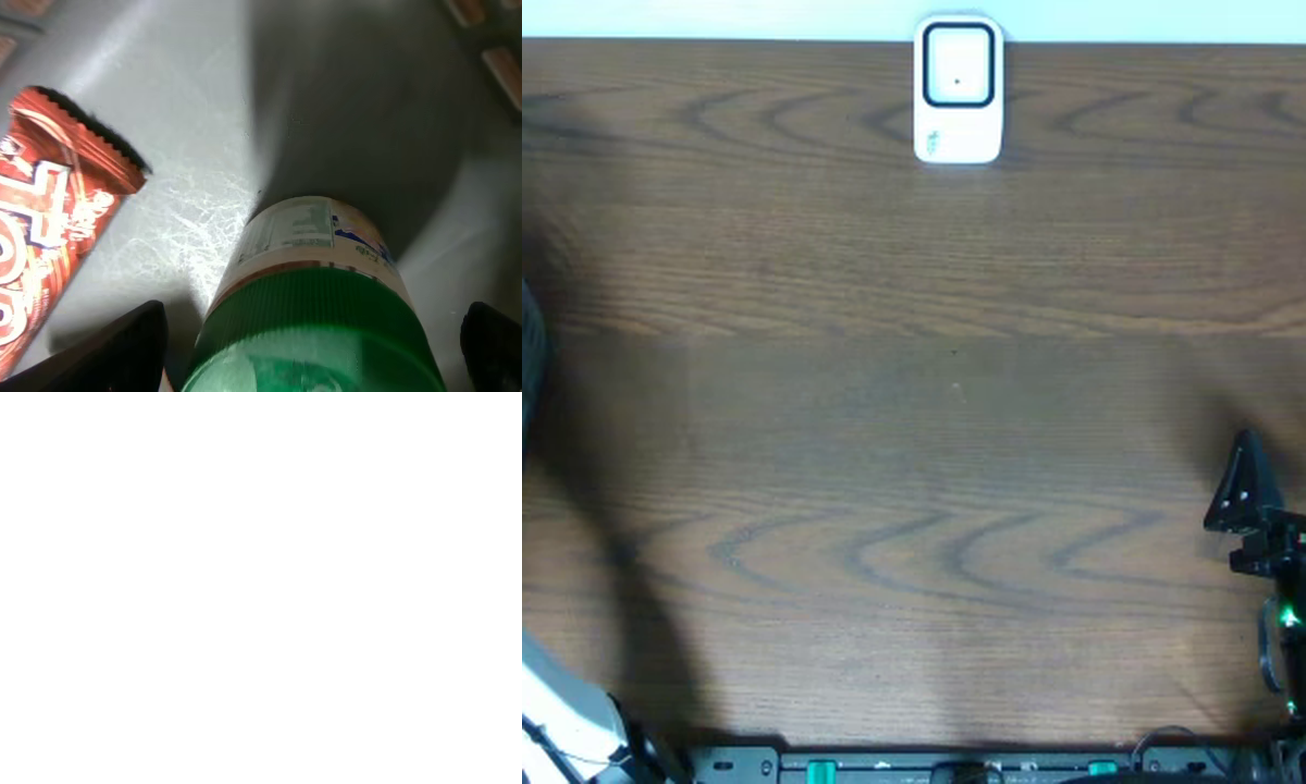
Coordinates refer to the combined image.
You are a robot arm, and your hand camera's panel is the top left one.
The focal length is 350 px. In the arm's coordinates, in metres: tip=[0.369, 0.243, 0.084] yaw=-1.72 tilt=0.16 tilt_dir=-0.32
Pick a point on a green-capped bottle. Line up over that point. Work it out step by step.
Green-capped bottle: pixel (310, 245)
Going straight down, the gripper lands at: (309, 321)
Gap right in the picture: about 0.000 m
Gap up in the picture: about 0.018 m
Picture right, in the arm's axes = (cos(yaw), sin(yaw)) = (cos(-1.72), sin(-1.72)) = (-0.149, -0.989)
Picture up, in the arm's axes = (-sin(yaw), cos(yaw)) = (0.989, -0.149)
Move = gap right * picture right + gap up * picture up = 0.000 * (-0.149, -0.989) + 0.018 * (0.989, -0.149) = (0.018, -0.003) m
Goal = tip + move = (0.369, 0.243) + (0.018, -0.003) = (0.387, 0.240) m
Distance to move = sqrt(0.018^2 + (-0.003)^2) = 0.018 m
Lined up before moving (within 0.02 m)? 0.018 < 0.02, so yes
